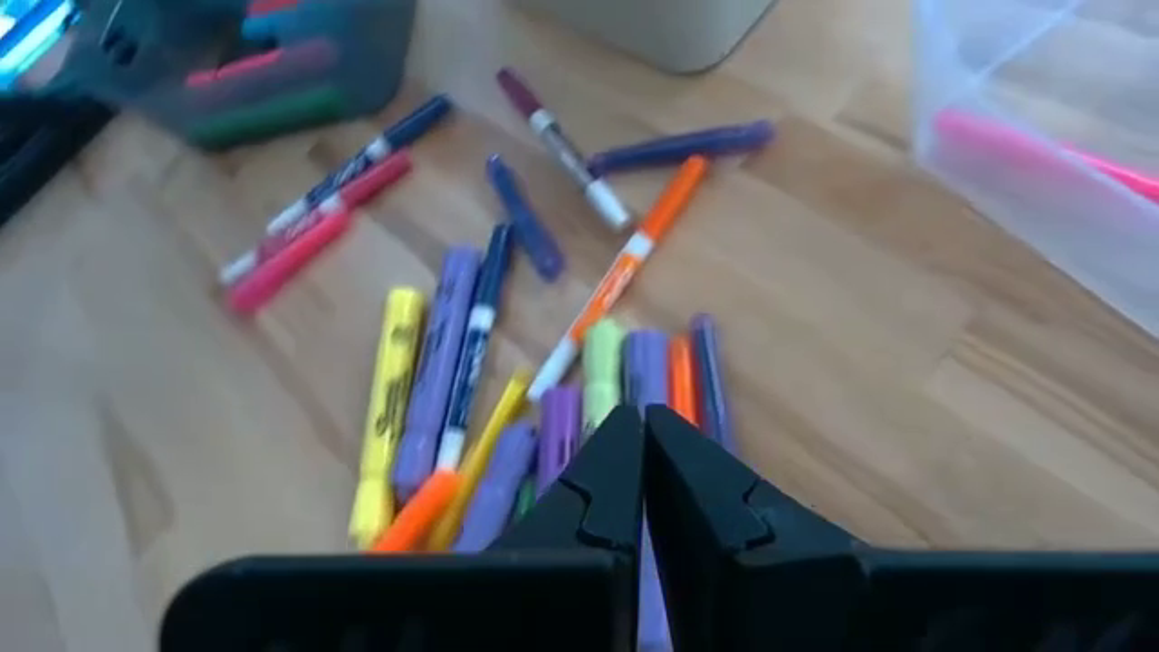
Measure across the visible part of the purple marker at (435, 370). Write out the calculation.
Real span ≈ 12.4 cm
Edge pixels: (404, 501), (466, 246)
Apparent span = √((466 - 404)² + (501 - 246)²) = 262 px
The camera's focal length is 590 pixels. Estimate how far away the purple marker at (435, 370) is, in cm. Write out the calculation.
Depth = focal length × real span / apparent span = 590 × 12.4 / 262 = 27.9 cm
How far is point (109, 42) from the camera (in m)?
0.381
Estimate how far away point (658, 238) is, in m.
0.272
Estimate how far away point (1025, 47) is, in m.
0.253
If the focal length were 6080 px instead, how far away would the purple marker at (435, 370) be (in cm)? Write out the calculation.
Depth = focal length × real span / apparent span = 6080 × 12.4 / 262 = 287.8 cm
